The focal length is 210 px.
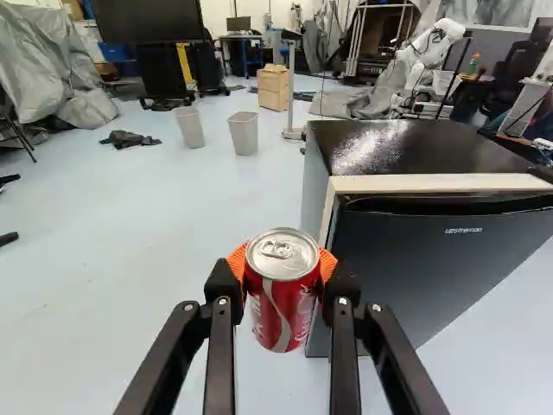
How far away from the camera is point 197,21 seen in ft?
9.173

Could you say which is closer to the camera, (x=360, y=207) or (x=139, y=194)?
(x=360, y=207)

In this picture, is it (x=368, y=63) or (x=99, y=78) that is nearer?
(x=99, y=78)

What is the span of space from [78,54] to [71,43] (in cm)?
13.5

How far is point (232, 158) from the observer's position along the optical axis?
2231mm

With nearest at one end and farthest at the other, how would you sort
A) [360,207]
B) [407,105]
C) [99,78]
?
[360,207] → [407,105] → [99,78]

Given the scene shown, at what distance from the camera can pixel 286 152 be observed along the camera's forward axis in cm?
235.5

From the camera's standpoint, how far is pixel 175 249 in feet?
4.207

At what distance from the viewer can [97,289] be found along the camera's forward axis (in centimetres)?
106.6

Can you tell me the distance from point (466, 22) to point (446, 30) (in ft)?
7.244

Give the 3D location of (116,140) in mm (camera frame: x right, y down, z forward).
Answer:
(-1930, -867, 2338)

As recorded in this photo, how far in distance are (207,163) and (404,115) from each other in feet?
6.900

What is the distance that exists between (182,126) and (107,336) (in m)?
2.019

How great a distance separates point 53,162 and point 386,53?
586.0 cm

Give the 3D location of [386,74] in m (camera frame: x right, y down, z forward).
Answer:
(1.483, -2.058, 2.981)

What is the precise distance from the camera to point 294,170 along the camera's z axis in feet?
6.698

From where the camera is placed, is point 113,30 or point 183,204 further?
point 113,30

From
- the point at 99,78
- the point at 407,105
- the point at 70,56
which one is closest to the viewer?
the point at 407,105

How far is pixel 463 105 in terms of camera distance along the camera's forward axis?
2.396 meters

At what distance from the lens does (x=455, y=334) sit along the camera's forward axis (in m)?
0.911

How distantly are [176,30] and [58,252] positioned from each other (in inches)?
128.11

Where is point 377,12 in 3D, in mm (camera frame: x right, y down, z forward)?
(1789, -3946, 3903)

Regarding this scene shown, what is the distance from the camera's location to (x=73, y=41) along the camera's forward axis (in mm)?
2570
